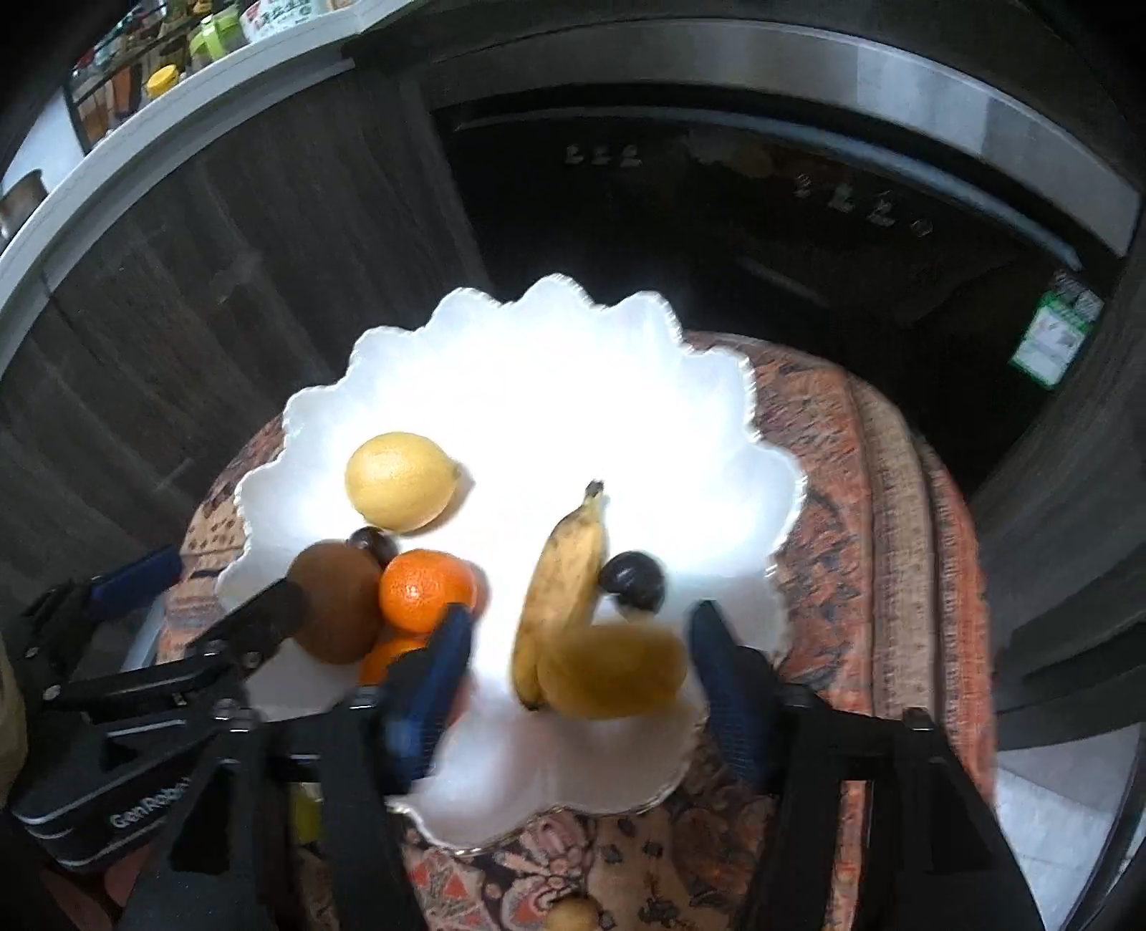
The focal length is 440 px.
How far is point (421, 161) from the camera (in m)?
0.365
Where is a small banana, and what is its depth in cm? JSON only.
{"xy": [563, 586], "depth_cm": 18.2}
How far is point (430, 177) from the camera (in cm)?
38.4
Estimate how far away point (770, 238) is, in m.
0.261
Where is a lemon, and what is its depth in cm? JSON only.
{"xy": [400, 476], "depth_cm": 20.6}
